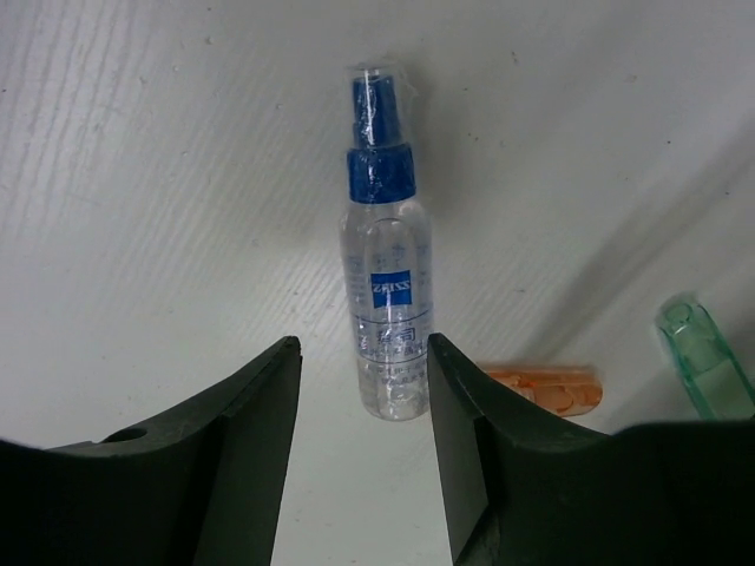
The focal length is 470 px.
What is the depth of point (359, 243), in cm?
17.0
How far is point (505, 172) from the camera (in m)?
0.18
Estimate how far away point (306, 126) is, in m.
0.16
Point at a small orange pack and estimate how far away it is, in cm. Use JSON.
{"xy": [543, 389], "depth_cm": 21.7}
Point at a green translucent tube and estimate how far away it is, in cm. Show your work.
Pixel: (706, 354)
Edge pixels: (680, 375), (728, 348)
Apparent size = √((728 - 680)² + (375 - 348)²) = 55 px
Real size ≈ 2.5 cm
Distance = focal length · real size / apparent size = 470 · 2.5 / 55 = 21.4 cm
